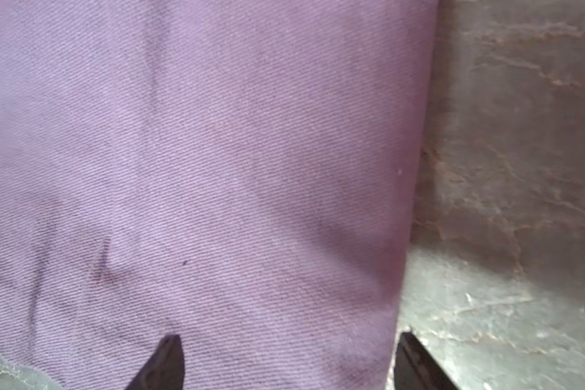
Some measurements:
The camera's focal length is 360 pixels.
Q: remaining fingertip advance to the cloth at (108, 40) in cm? Roughly is fine. Number only.
A: 10
Q: side-to-side offset of the cloth from fingertips
I need it in cm. Roughly is fine.
A: left by 8
Q: In the gripper's camera frame: up or down to point at the cloth?
A: up
